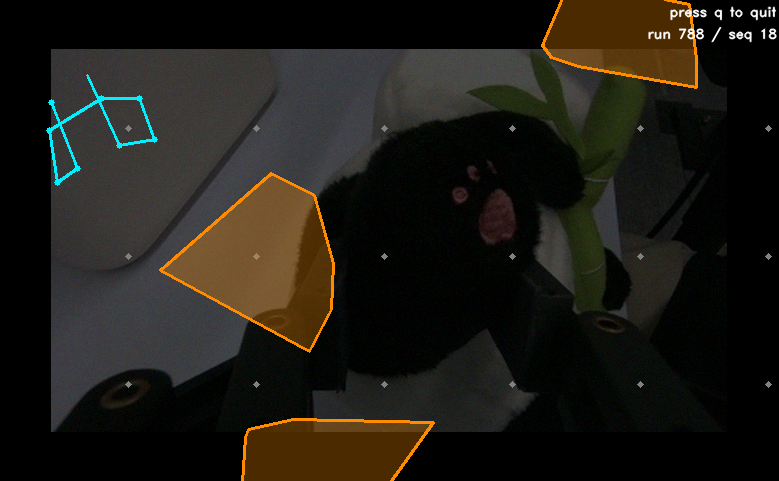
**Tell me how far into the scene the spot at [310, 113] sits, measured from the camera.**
About 0.333 metres from the camera.

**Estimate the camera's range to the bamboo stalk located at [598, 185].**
The depth is 0.115 metres.

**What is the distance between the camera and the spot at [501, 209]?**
0.084 metres or so.

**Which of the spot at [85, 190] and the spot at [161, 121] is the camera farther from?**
The spot at [161, 121], I'd say.

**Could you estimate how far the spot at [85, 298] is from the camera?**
It's 0.248 metres away.

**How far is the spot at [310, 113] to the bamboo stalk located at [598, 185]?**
Roughly 0.282 metres in a straight line.

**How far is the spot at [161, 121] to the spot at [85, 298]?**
Somewhere around 0.140 metres.

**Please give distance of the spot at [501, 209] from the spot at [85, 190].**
About 0.241 metres.

